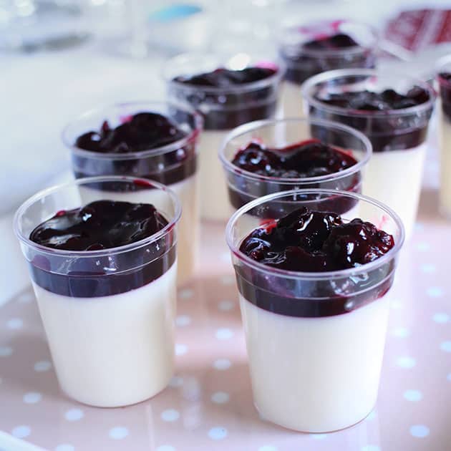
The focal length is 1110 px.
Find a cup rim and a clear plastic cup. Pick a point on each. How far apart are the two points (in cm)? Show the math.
Cup rim: pixel (313, 274), depth ~ 38.9 cm
Clear plastic cup: pixel (314, 322), depth ~ 40.0 cm
Gap in the image plane ~ 1.8 cm
Depth gap = 40.0 - 38.9 = 1.1 cm
Distance = sqrt(gap in the image plane**2 + depth gap**2) = sqrt(1.8**2 + 1.1**2) = 2.1 cm
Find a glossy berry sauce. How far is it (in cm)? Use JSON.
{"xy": [314, 255], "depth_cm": 40.0}
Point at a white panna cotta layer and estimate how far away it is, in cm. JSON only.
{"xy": [316, 365], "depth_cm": 40.9}
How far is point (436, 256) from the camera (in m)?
0.54
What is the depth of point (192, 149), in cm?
51.7
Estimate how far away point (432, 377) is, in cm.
45.2
